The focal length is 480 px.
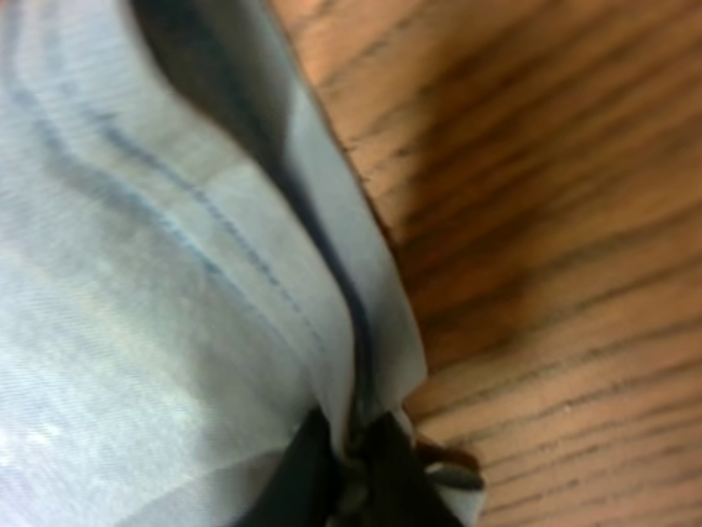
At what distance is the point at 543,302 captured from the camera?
8.6 cm

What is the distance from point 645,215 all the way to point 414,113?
1.67 inches

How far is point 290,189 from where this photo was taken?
0.083 m

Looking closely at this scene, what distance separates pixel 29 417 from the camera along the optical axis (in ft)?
0.334

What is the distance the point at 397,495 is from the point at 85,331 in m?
0.069

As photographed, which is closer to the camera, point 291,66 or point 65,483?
point 291,66

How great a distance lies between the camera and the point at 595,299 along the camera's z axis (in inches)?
3.35

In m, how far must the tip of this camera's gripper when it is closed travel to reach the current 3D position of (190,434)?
0.032

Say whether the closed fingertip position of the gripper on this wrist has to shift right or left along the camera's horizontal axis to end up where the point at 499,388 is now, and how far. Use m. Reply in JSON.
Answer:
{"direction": "right", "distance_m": 0.030}

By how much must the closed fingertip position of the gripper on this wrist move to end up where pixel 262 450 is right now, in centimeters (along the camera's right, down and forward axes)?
(-1.7, 0.4, 0.2)

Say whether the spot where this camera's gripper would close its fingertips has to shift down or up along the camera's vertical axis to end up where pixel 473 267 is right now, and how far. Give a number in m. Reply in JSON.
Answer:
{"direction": "up", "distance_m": 0.034}

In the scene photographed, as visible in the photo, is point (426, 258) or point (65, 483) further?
point (65, 483)

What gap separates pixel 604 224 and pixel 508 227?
0.63 inches

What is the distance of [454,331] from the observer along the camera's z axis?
0.296 ft

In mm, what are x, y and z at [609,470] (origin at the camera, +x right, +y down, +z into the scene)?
(53, 42, 96)

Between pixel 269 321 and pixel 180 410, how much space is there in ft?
0.092

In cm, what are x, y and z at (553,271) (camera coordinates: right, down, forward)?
(3.6, 0.1, 8.4)

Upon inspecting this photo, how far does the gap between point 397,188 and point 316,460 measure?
0.151 feet

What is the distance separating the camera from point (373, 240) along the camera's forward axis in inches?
3.35

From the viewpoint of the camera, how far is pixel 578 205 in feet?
0.263

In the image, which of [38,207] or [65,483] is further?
[65,483]

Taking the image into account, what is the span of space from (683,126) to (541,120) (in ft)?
0.071

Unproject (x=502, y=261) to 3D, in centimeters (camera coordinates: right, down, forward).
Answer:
(2.7, 0.0, 8.5)

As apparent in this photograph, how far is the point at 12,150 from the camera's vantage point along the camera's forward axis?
8.3cm

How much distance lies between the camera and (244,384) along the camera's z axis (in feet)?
0.304
